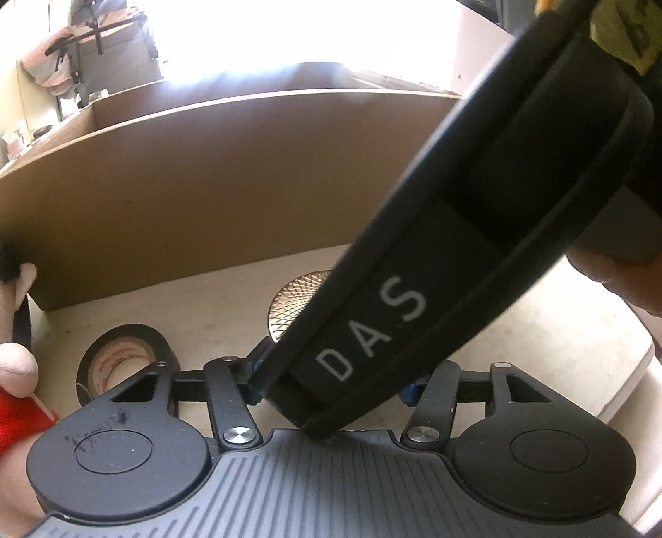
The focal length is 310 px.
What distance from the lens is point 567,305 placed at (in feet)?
0.654

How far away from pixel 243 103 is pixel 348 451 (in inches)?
6.15

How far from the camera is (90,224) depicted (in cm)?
14.5

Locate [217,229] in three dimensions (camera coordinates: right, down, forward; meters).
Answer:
(-0.070, -0.027, 0.183)

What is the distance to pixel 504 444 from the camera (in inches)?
2.17

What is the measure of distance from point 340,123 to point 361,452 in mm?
162

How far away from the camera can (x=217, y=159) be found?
15.4 cm

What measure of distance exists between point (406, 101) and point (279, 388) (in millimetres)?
172

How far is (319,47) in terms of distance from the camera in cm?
186.0

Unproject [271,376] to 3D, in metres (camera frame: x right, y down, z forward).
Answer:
(-0.014, 0.024, 0.069)

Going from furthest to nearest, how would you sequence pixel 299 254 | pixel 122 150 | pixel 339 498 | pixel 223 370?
pixel 299 254, pixel 122 150, pixel 223 370, pixel 339 498

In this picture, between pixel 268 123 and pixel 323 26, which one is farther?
pixel 323 26

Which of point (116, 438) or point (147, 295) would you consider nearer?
point (116, 438)

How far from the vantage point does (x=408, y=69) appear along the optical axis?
1.451m

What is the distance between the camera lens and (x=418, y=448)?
0.063 meters

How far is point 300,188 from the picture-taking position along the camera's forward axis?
184mm

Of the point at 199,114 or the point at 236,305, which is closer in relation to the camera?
the point at 199,114

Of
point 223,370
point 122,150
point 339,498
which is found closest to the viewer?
point 339,498

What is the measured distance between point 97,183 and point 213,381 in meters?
0.133

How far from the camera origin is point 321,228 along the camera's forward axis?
21.0cm

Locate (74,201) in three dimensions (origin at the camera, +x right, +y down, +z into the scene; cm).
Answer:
(-15.1, -4.2, 13.1)

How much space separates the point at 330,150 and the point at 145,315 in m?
0.159

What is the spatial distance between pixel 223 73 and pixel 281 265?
0.300 metres
